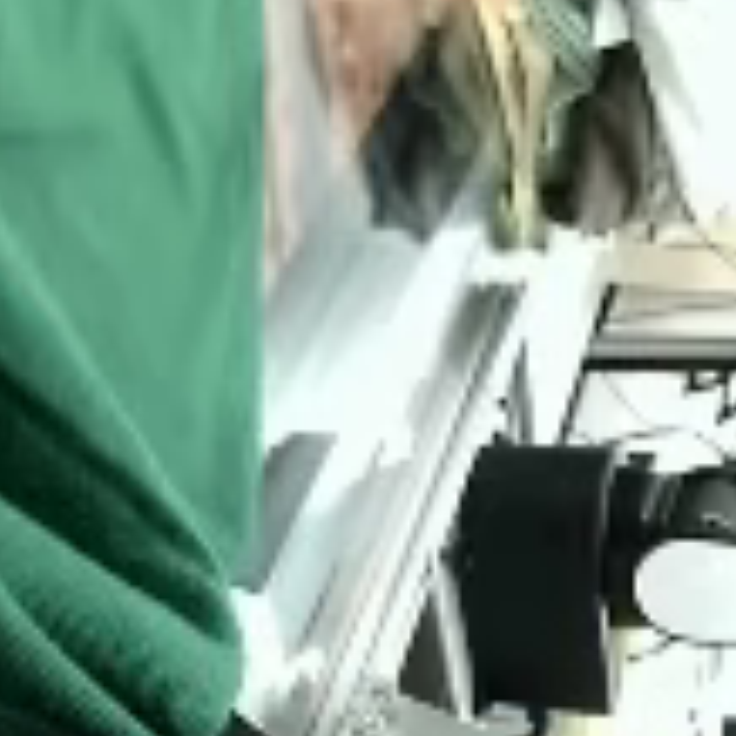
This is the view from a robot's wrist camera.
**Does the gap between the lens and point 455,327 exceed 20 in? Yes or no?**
yes

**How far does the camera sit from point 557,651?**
81.4 cm

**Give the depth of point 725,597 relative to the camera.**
78.2 cm

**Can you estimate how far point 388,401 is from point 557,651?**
15.8 cm

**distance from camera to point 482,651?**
82.8 cm

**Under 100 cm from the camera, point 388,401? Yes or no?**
yes

